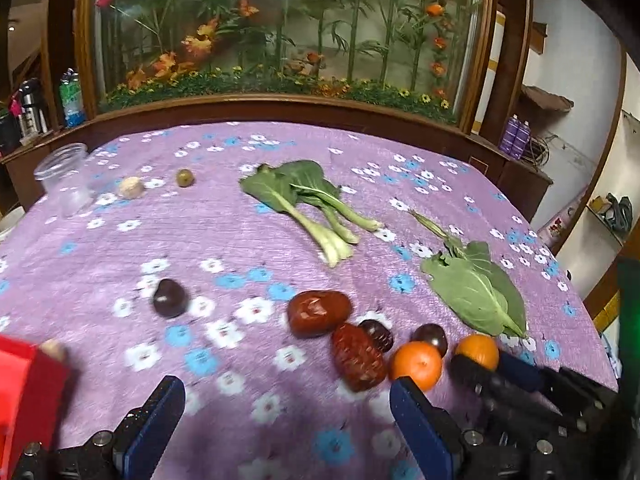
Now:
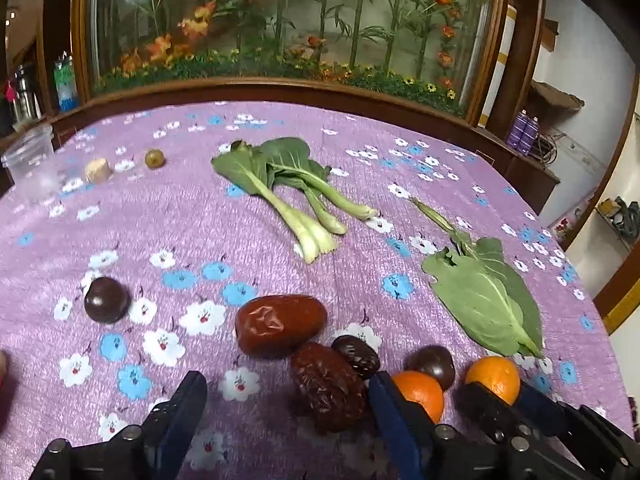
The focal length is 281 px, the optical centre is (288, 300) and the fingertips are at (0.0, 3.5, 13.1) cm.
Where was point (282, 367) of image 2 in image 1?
[321, 344]
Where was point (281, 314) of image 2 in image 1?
[324, 303]
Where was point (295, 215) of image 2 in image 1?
[318, 229]
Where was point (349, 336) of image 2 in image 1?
[371, 320]
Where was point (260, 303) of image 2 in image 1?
[307, 296]
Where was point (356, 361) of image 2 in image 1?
[378, 339]
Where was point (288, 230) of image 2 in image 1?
[313, 241]
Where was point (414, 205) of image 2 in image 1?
[413, 217]
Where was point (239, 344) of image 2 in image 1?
[290, 327]
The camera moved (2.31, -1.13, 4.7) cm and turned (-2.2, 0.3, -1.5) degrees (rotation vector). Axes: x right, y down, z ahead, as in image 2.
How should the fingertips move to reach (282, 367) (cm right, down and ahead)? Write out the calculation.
In image 1: (321, 344)
Lens distortion: small
With the camera's turn undone = (321, 344) rotated by (2.2, -0.3, 1.5) degrees = (318, 334)
Disparity in x = 318 − 282 = 36 px
Pixels from centre = 318 − 288 = 30 px
Depth = (focal length × move right − pixels from centre × move ahead) ÷ disparity = (281 × 2.31 − 30 × 4.7) ÷ 36 = (649.11 − 141) ÷ 36 = 508.11 ÷ 36 = 14.1 cm
Right of the camera = (x − centre x) × depth ÷ focal length = (282 − 288) × 14.1 ÷ 281 = -0.3 cm
Down from the camera = (y − centre y) × depth ÷ focal length = (367 − 300) × 14.1 ÷ 281 = 3.4 cm
From the fingertips = (right, down, depth) − fingertips = (-0.3, 3.4, 14.1) − (0.0, 3.5, 13.1) = (-0.3, -0.1, 1.0) cm
Would the fingertips close on that exact spot? maybe
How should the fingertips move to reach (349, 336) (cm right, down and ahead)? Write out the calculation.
In image 1: (371, 320)
Lens distortion: small
With the camera's turn undone = (371, 320) rotated by (2.2, -0.3, 1.5) degrees = (369, 311)
Disparity in y = 311 − 336 = -25 px
Pixels from centre = 311 − 300 = 11 px
Depth = (focal length × move down − pixels from centre × move ahead) ÷ disparity = (281 × (-1.13) − 11 × 4.7) ÷ (-25) = (-317.53 − 51.7) ÷ (-25) = -369.23 ÷ (-25) = 14.8 cm
Right of the camera = (x − centre x) × depth ÷ focal length = (349 − 288) × 14.8 ÷ 281 = 3.2 cm
Down from the camera = (y − centre y) × depth ÷ focal length = (336 − 300) × 14.8 ÷ 281 = 1.9 cm
From the fingertips = (right, down, depth) − fingertips = (3.2, 1.9, 14.8) − (0.0, 3.5, 13.1) = (3.2, -1.6, 1.7) cm
Would the fingertips close on that exact spot? no
